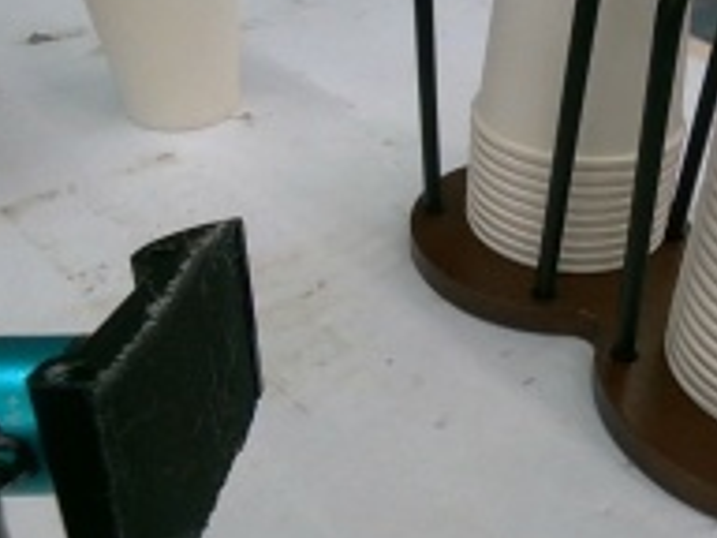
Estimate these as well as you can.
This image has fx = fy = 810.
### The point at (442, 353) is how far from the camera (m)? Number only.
0.262

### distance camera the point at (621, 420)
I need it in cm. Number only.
22.1

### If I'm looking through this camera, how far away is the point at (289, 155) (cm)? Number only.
37.9

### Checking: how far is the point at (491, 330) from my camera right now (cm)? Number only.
27.0

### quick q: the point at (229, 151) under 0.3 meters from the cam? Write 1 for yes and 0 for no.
0

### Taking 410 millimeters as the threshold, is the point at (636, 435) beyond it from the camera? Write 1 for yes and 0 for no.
0

